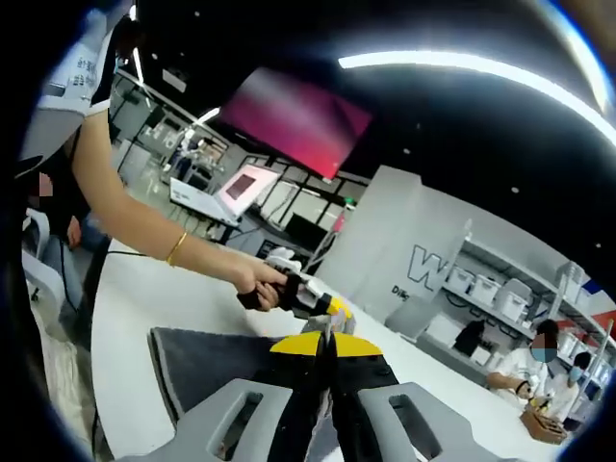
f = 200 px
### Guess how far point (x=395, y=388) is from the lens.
5.4 cm

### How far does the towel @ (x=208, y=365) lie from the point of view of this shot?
20.9 cm

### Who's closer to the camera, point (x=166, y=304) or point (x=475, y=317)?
Point (x=166, y=304)

